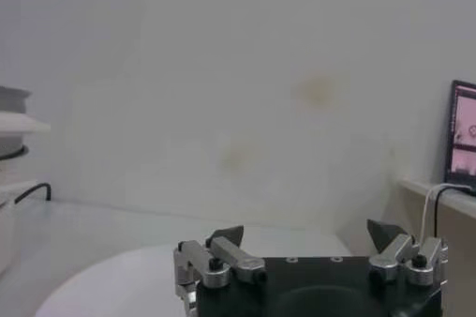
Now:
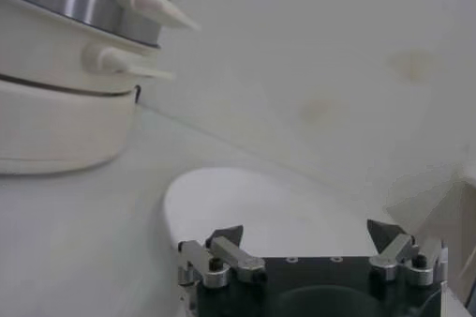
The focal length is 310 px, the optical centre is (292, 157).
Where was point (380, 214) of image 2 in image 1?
[331, 238]
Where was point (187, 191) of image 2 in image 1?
[77, 294]
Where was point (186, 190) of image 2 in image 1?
[76, 294]
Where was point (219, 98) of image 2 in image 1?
[137, 171]
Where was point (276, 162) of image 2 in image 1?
[212, 218]
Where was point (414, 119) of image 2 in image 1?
[334, 140]
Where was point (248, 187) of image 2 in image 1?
[163, 262]
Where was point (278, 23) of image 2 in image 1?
[176, 86]
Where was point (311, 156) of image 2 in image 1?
[245, 202]
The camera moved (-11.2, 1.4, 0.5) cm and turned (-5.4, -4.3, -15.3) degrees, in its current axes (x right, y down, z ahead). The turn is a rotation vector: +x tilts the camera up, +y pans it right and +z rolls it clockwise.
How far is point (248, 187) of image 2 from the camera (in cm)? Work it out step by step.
Same point in image 1: (163, 262)
Lens distortion: small
Without the rotation = (163, 262) rotated by (5.4, 4.3, 15.3) degrees = (174, 196)
Disparity in x = 174 - 248 = -74 px
Pixels from centre = 174 - 292 = -118 px
Depth = (focal length * move right - pixels from centre * move ahead) / disparity = (310 * (-11.2) - (-118) * 0.5) / (-74) = (-3472 - (-59)) / (-74) = -3413 / (-74) = 46.1 cm
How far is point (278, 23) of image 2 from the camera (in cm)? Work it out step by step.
Same point in image 1: (176, 86)
Lens distortion: small
Without the rotation = (176, 86) rotated by (5.4, 4.3, 15.3) degrees = (225, 31)
Disparity in x = 225 - 278 = -53 px
Pixels from centre = 225 - 292 = -67 px
Depth = (focal length * move right - pixels from centre * move ahead) / disparity = (310 * (-11.2) - (-67) * 0.5) / (-53) = (-3472 - (-33.5)) / (-53) = -3438.5 / (-53) = 64.9 cm
